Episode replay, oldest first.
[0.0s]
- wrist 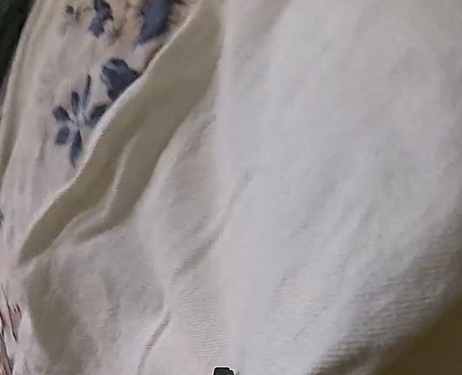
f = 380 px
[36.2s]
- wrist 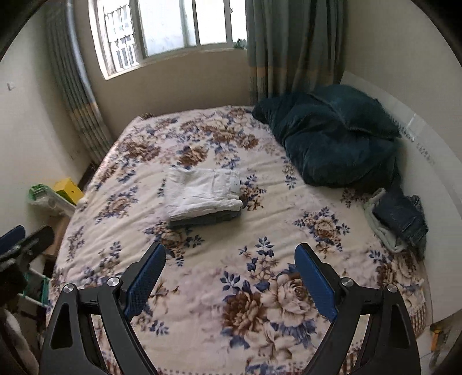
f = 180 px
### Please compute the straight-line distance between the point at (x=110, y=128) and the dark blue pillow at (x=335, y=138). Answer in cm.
about 191.7 centimeters

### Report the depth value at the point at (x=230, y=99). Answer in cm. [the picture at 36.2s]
about 134.4 centimeters

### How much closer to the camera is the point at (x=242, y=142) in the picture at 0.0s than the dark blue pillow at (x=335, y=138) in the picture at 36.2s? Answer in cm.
45.2 centimeters

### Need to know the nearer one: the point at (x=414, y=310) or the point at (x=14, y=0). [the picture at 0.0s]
the point at (x=414, y=310)

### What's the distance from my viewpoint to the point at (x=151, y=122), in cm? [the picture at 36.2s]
about 114.9 centimeters

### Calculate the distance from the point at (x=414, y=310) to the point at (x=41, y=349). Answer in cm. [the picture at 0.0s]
about 24.8 centimeters

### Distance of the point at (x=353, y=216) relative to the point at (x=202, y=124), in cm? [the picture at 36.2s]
about 95.1 centimeters

